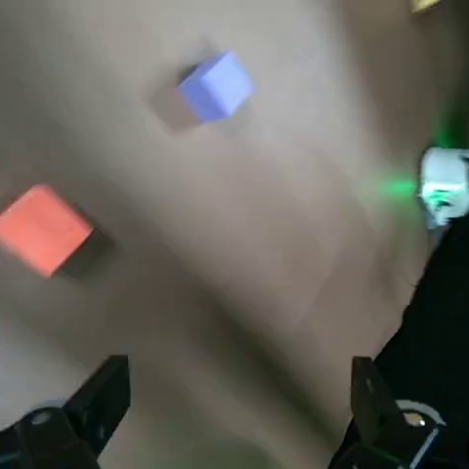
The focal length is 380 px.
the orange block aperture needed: 7 centimetres.
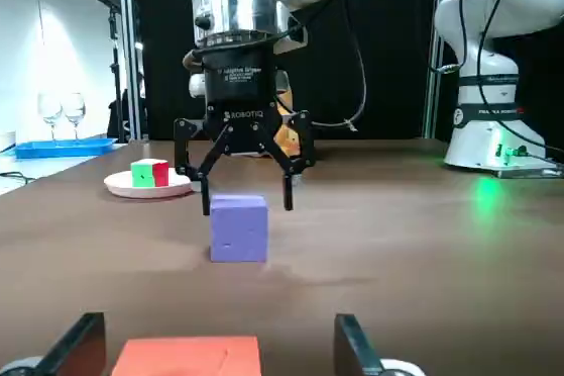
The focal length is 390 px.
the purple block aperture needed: 6 centimetres.
